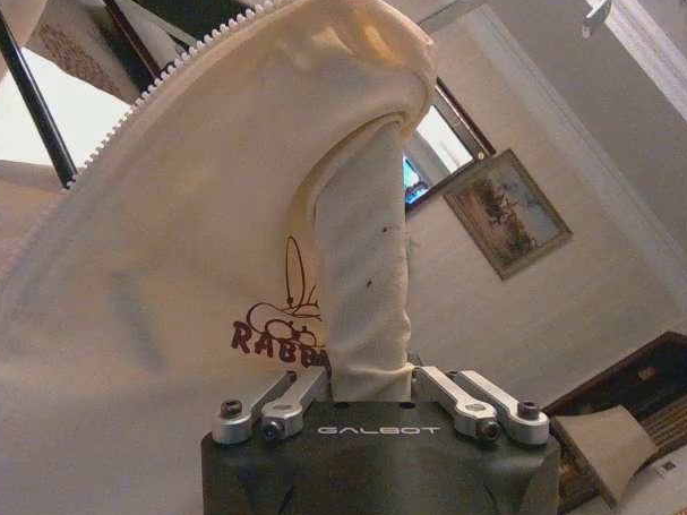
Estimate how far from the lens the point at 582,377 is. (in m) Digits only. 3.360
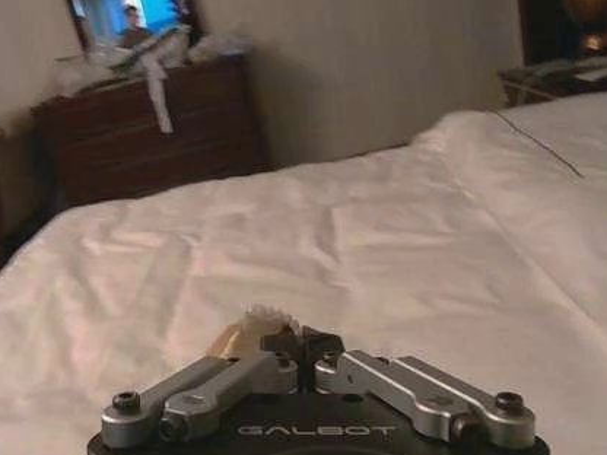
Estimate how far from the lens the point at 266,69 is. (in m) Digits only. 3.437
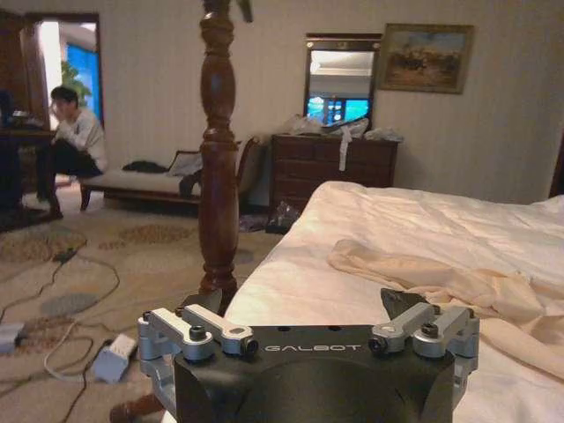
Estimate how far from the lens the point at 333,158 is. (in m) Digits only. 3.278
